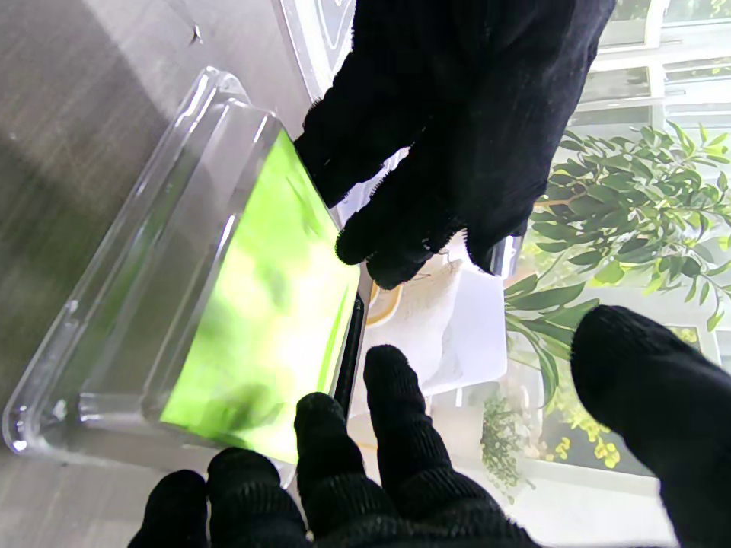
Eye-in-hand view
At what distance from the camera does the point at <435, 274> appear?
It's roughly 0.657m from the lens.
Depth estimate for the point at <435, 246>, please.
Its depth is about 0.192m.
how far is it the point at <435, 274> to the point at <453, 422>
0.220m
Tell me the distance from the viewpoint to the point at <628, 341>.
That's 0.075m.
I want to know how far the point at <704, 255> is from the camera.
I'd estimate 0.570m.
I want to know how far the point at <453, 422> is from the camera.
Roughly 0.546m from the viewpoint.
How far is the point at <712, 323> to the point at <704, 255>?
Close to 0.101m.
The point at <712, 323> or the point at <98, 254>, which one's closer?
Looks like the point at <98, 254>.
